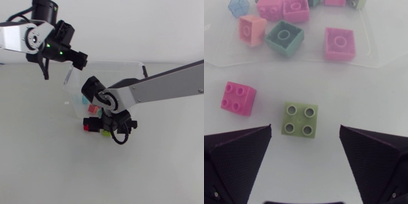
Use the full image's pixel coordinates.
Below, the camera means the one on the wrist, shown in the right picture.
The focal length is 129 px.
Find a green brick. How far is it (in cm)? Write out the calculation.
Position in the image: (299, 119)
Edge pixels: (283, 118), (316, 121)
Apparent size = √((316 − 283)² + (121 − 118)²) = 33 px
Actual size ≈ 3.0 cm
Distance = focal length × actual size ÷ apparent size = 129 × 3.0 ÷ 33 = 11.7 cm
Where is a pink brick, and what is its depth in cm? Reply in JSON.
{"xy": [237, 97], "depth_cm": 11.9}
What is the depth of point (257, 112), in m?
0.136
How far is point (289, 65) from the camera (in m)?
0.145
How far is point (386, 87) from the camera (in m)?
0.139
